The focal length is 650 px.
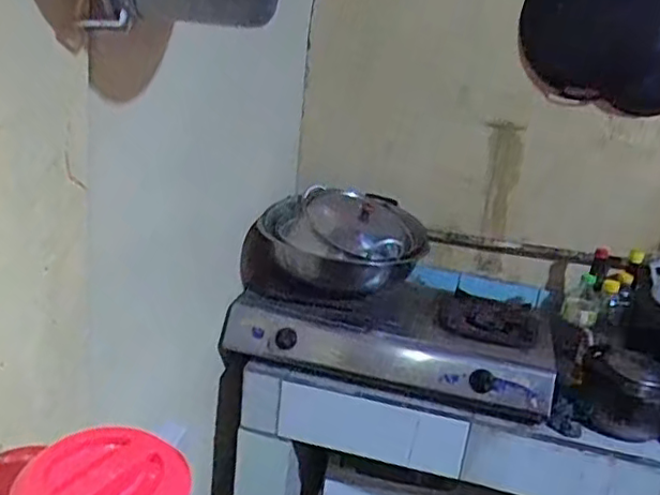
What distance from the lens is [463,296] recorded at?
65.32 inches

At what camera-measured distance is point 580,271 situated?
66.58 inches

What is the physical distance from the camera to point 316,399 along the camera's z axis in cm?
142.5

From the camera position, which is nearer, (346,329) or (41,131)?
(41,131)

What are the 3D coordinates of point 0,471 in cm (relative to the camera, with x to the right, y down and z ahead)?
(-31.8, 21.7, 62.9)

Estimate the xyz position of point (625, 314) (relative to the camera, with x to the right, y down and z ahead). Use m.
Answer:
(0.693, 0.157, 1.529)

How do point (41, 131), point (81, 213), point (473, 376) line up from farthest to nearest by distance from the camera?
1. point (473, 376)
2. point (81, 213)
3. point (41, 131)

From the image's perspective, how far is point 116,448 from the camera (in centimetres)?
53.7

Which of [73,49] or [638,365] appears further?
[638,365]

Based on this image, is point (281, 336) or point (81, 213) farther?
point (281, 336)

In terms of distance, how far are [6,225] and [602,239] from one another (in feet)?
7.860

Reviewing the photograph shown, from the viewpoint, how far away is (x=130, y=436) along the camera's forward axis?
55.3cm

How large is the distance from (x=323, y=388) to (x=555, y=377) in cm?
49.3

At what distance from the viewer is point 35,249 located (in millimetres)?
814

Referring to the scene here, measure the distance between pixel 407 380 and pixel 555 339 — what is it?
1.331 ft

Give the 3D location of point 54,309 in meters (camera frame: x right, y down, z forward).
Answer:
(-0.367, 0.082, 0.865)

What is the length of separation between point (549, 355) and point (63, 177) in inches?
43.45

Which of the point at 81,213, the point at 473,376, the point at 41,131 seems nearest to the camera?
the point at 41,131

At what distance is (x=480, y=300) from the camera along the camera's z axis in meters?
1.675

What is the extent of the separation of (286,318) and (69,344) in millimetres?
608

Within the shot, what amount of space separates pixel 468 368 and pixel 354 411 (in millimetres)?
262

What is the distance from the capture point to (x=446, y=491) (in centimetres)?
156.5

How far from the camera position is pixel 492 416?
134.8 cm
